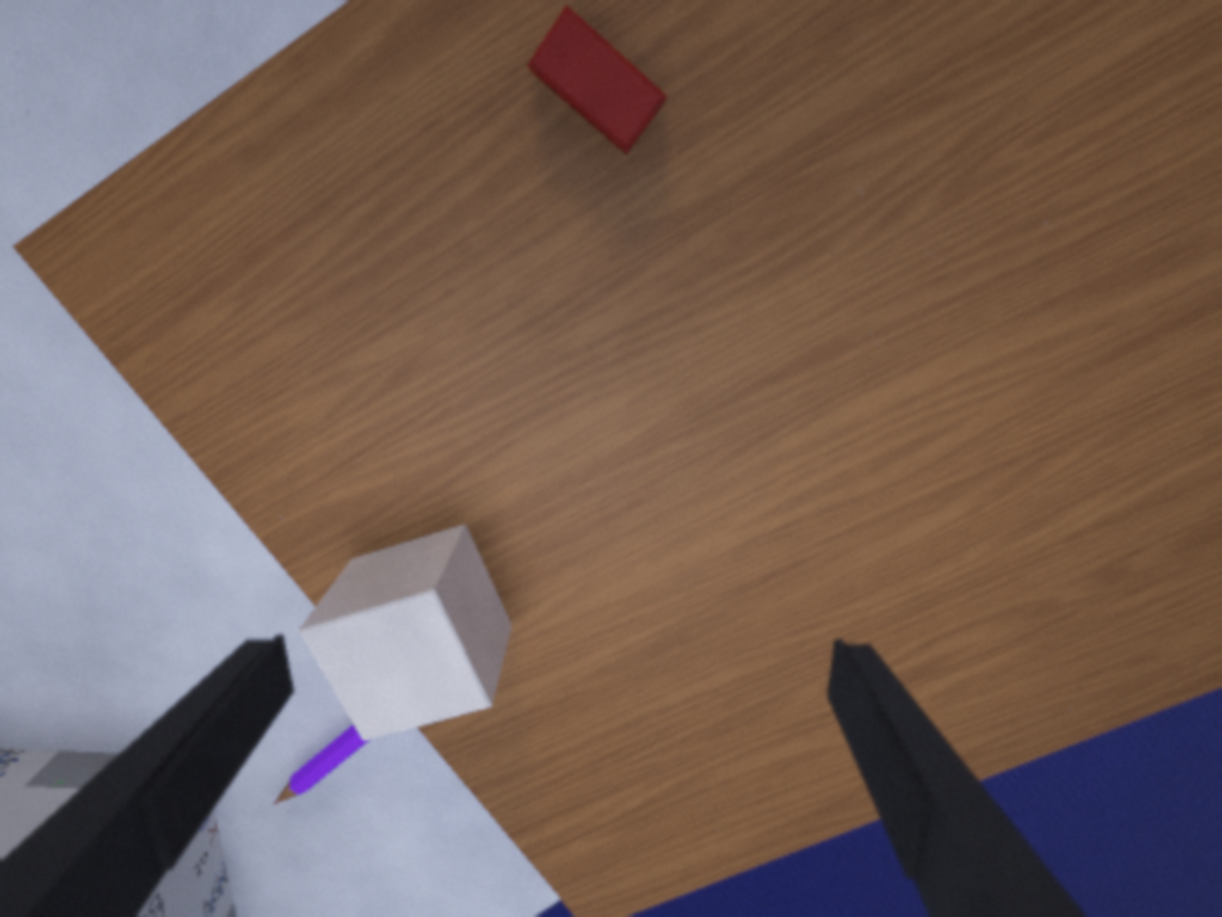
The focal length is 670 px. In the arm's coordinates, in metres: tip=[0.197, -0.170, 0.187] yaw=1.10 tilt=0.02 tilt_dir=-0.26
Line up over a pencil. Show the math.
Pencil: pixel (323, 762)
Going straight down, the gripper lands at: (587, 433)
Offset right in the image ≈ -0.109 m
Offset up in the image ≈ -0.140 m
Image right, in the arm's axes = (cos(yaw), sin(yaw)) = (cos(1.10), sin(1.10)) = (0.454, 0.891)
Image up, in the arm's axes = (-sin(yaw), cos(yaw)) = (-0.891, 0.454)
Move = offset right · image right + offset up · image up = -0.109 · (0.454, 0.891) + (-0.140) · (-0.891, 0.454) = (0.075, -0.161) m
Target = tip + move = (0.197, -0.170) + (0.075, -0.161) = (0.272, -0.331) m
Distance to move = √(0.075² + (-0.161)²) = 0.178 m
Lined up already (within 0.02 m)? 0.178 ≥ 0.02, so no
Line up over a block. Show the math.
Block: pixel (411, 634)
Going straight down, the gripper lands at: (587, 433)
Offset right in the image ≈ -0.054 m
Offset up in the image ≈ -0.050 m
Image right, in the arm's axes = (cos(yaw), sin(yaw)) = (cos(1.10), sin(1.10)) = (0.454, 0.891)
Image up, in the arm's axes = (-sin(yaw), cos(yaw)) = (-0.891, 0.454)
Move = offset right · image right + offset up · image up = -0.054 · (0.454, 0.891) + (-0.050) · (-0.891, 0.454) = (0.020, -0.071) m
Target = tip + move = (0.197, -0.170) + (0.020, -0.071) = (0.217, -0.241) m
Distance to move = √(0.020² + (-0.071)²) = 0.074 m
Lined up already (within 0.02 m)? 0.074 ≥ 0.02, so no
